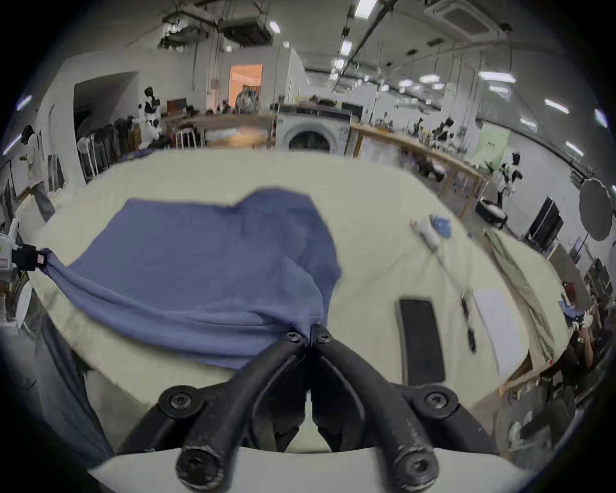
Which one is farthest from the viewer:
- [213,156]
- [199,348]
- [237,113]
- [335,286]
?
[237,113]

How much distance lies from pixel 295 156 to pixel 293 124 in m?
0.63

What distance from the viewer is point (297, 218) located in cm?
40.6

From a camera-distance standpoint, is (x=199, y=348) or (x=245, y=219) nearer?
(x=199, y=348)

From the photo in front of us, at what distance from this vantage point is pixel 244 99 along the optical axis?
4.077 feet

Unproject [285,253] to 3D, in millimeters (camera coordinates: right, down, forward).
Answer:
(-42, 12, 334)

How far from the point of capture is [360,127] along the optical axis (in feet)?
4.07

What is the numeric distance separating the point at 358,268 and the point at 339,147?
52.77 inches

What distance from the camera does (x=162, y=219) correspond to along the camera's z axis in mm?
369

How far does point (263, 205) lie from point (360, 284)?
0.892 ft

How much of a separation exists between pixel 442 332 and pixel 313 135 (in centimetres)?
151.6

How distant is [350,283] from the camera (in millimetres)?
314

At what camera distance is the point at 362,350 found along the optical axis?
0.23 metres

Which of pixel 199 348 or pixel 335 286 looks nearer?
pixel 199 348

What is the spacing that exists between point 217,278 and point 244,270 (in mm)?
51

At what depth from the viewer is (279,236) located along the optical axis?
0.36 m

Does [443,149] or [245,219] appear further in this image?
[443,149]

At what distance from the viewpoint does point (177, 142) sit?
8.185 ft

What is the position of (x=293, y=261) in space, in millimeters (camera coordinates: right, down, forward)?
(-25, 26, 316)

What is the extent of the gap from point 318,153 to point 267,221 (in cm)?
75.5

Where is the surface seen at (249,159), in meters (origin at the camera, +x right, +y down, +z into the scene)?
(-0.267, -0.399, 0.750)

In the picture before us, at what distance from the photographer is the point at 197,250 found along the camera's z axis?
323mm

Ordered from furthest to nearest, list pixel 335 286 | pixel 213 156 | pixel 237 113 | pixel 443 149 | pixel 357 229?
pixel 443 149, pixel 237 113, pixel 213 156, pixel 357 229, pixel 335 286
